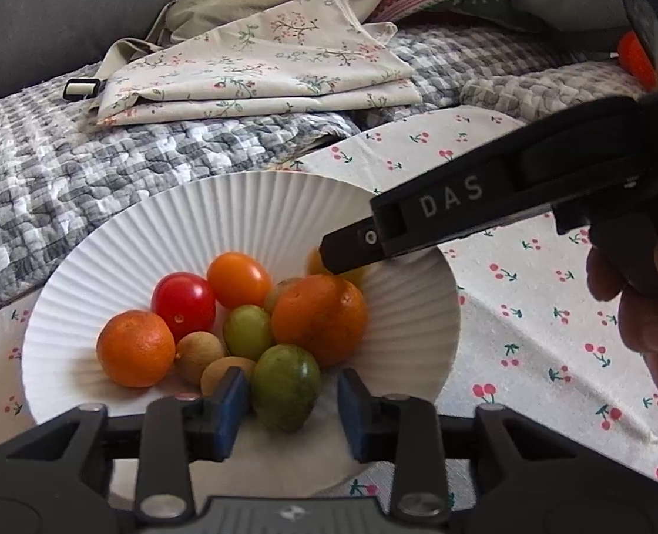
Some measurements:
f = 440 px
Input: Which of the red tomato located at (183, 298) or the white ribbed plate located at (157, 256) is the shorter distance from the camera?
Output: the red tomato
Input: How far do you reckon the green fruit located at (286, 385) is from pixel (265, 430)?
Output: 2.6 cm
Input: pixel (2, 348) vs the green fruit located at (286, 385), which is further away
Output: pixel (2, 348)
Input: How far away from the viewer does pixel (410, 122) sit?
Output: 36.8 cm
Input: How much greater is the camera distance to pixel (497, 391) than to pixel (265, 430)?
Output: 3.1 cm
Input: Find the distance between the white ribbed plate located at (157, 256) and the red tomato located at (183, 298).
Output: 5.6 cm
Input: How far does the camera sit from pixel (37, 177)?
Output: 28.0 cm
